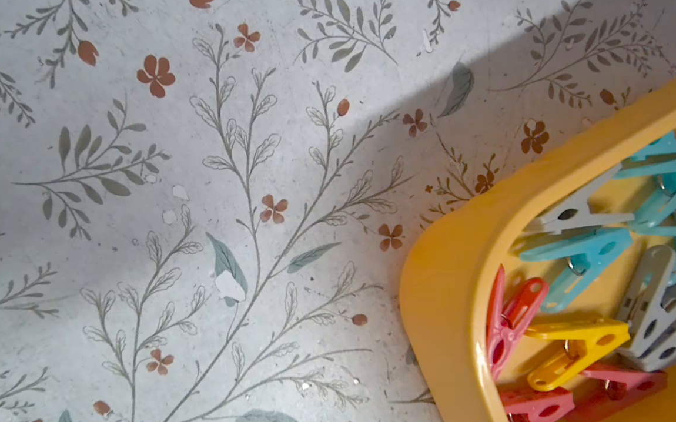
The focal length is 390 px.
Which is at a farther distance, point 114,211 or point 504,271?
point 504,271

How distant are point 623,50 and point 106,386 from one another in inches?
11.98

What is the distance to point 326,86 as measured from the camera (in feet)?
0.652

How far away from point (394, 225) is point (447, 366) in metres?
0.067

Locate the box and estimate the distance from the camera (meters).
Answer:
(452, 285), 0.164 meters

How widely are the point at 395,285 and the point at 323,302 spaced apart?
0.126ft

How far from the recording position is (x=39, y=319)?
0.473ft

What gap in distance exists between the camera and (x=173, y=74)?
0.170 meters

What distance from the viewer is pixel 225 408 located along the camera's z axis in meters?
0.177

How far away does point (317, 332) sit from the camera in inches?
7.72

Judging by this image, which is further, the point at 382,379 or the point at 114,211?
the point at 382,379

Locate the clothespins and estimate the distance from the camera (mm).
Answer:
[654,275], 247 mm

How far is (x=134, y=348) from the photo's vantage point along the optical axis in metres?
0.161

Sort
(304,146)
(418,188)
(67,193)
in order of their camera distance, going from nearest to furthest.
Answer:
(67,193)
(304,146)
(418,188)

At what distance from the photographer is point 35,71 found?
14.6 centimetres

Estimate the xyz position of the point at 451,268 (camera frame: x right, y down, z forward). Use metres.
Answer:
(0.041, 0.021, 0.167)

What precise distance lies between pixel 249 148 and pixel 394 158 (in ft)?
0.238

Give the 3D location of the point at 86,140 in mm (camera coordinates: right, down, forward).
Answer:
(-109, -30, 154)

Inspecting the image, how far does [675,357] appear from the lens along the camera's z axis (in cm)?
25.8
